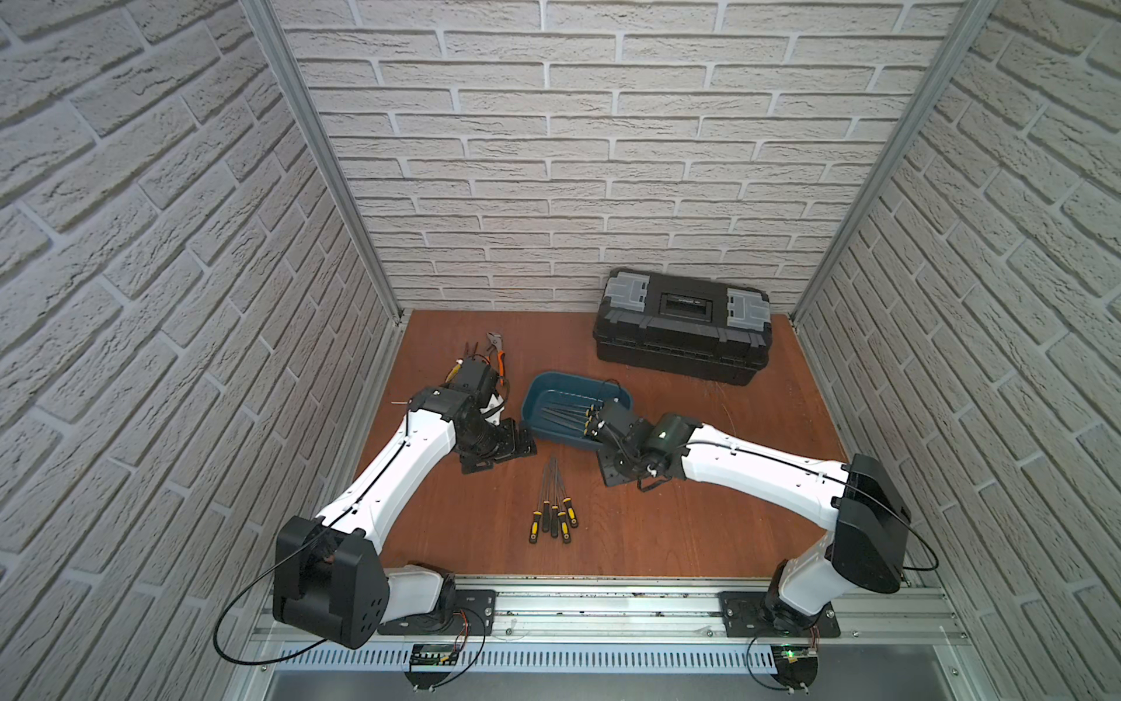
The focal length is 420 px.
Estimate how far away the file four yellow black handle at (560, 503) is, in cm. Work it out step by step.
Actual size ≈ 16.2 cm
Edge pixels: (554, 464), (567, 542)
Size in the image = √((567 − 554)² + (542 − 464)²) = 79 px
Distance = focal length × actual size / size in the image = 420 × 16.2 / 79 = 86.1 cm
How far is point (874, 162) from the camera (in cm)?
92.3
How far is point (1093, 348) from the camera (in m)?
0.547
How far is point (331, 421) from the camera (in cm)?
96.1
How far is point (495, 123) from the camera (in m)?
0.864
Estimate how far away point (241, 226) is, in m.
0.684
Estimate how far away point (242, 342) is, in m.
0.694
